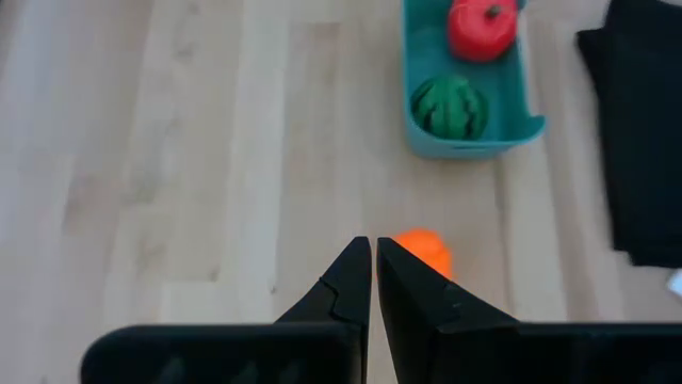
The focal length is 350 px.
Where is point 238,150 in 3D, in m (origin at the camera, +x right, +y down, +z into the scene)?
(-0.095, -0.040, 0.310)

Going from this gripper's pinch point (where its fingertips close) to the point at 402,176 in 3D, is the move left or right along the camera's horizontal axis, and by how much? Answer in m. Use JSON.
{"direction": "right", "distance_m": 0.041}

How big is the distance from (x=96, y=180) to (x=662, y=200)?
482 millimetres

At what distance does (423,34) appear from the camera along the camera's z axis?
32.8 cm

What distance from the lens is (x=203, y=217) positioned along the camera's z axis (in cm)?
29.5

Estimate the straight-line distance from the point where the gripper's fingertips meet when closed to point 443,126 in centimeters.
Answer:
17.7

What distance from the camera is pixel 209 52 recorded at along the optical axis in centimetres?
33.5

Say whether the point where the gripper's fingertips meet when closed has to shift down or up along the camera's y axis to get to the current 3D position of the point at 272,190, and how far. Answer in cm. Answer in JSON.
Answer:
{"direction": "up", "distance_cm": 2.3}

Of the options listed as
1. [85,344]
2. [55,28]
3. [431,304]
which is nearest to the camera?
[431,304]

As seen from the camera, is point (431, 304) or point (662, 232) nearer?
point (431, 304)

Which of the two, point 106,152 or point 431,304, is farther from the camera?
point 106,152

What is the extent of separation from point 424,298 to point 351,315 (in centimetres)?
1.6

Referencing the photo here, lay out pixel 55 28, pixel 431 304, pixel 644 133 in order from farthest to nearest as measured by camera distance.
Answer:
pixel 55 28 > pixel 644 133 > pixel 431 304

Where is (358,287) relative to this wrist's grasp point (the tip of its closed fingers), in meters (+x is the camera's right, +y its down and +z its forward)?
(-0.007, 0.000, -0.038)

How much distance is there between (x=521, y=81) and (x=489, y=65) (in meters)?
0.049

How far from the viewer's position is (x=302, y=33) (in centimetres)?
33.9

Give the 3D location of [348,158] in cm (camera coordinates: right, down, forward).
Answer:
(0.5, -3.2, 30.6)

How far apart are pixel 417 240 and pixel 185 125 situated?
23.1 cm

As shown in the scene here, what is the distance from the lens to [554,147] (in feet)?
1.003

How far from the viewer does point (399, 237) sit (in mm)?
260

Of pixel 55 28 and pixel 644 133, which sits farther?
pixel 55 28

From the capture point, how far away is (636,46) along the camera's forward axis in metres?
0.304

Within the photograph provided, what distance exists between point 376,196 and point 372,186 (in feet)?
0.033

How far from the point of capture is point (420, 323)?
65 millimetres

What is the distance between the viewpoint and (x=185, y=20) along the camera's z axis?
34.4 cm

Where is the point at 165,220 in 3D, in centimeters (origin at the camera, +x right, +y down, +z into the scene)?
(-15.3, 2.2, 29.5)

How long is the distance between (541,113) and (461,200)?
11.4 centimetres
